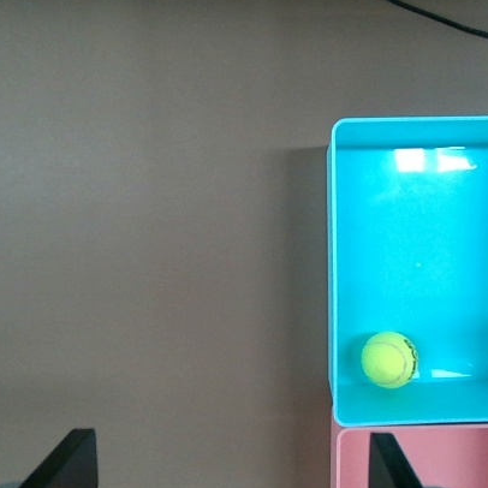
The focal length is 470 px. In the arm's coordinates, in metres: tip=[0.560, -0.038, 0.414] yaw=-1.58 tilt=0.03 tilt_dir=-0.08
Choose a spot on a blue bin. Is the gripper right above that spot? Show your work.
Blue bin: at (444, 128)
Going straight down, the gripper lands at: (254, 294)
Gap right in the image ≈ 0.206 m
Gap up in the image ≈ 0.186 m
Image right, in the arm's axes = (cos(yaw), sin(yaw)) = (cos(-1.58), sin(-1.58)) = (-0.009, -1.000)
Image up, in the arm's axes = (-sin(yaw), cos(yaw)) = (1.000, -0.009)
Move = gap right * image right + gap up * image up = 0.206 * (-0.009, -1.000) + 0.186 * (1.000, -0.009) = (0.184, -0.208) m
Target = tip + move = (0.560, -0.038) + (0.184, -0.208) = (0.744, -0.246) m
Length of the move = sqrt(0.184^2 + (-0.208)^2) = 0.278 m
Lined up (within 0.02 m)? 0.278 >= 0.02, so no
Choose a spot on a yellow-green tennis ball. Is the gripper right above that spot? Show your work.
Yellow-green tennis ball: at (387, 358)
Going straight down, the gripper lands at: (254, 294)
Gap right in the image ≈ 0.153 m
Gap up in the image ≈ -0.071 m
Image right, in the arm's axes = (cos(yaw), sin(yaw)) = (cos(-1.58), sin(-1.58)) = (-0.009, -1.000)
Image up, in the arm's axes = (-sin(yaw), cos(yaw)) = (1.000, -0.009)
Move = gap right * image right + gap up * image up = 0.153 * (-0.009, -1.000) + (-0.071) * (1.000, -0.009) = (-0.072, -0.152) m
Target = tip + move = (0.560, -0.038) + (-0.072, -0.152) = (0.488, -0.190) m
Length of the move = sqrt((-0.072)^2 + (-0.152)^2) = 0.168 m
Lined up (within 0.02 m)? 0.168 >= 0.02, so no
